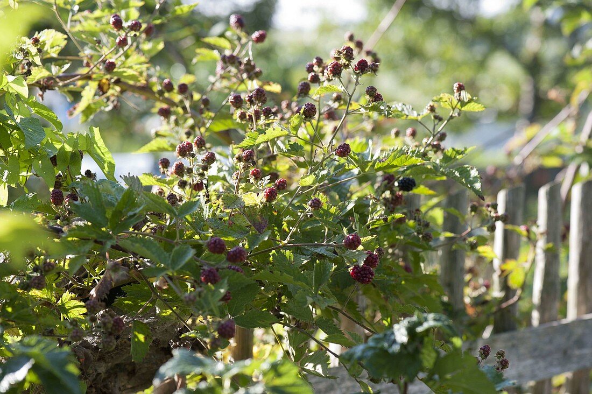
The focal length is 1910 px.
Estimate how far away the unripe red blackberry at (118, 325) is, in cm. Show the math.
Edge pixels: (117, 316), (117, 335)
Real span ≈ 2.1 cm
Apparent span = 335 - 316 = 19 px
Distance = focal length * real span / apparent span = 1910 * 2.1 / 19 = 211.1 cm
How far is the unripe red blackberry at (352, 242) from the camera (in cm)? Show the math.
Edge pixels: (343, 241), (361, 241)
Real span ≈ 2.1 cm
Apparent span = 361 - 343 = 18 px
Distance = focal length * real span / apparent span = 1910 * 2.1 / 18 = 222.8 cm
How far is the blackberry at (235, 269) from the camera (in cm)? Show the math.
Edge pixels: (227, 266), (243, 271)
Real span ≈ 2.0 cm
Apparent span = sqrt((243 - 227)^2 + (271 - 266)^2) = 17 px
Distance = focal length * real span / apparent span = 1910 * 2.0 / 17 = 224.7 cm
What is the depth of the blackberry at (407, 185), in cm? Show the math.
Edge pixels: (396, 185), (416, 185)
Real span ≈ 2.5 cm
Apparent span = 416 - 396 = 20 px
Distance = focal length * real span / apparent span = 1910 * 2.5 / 20 = 238.8 cm
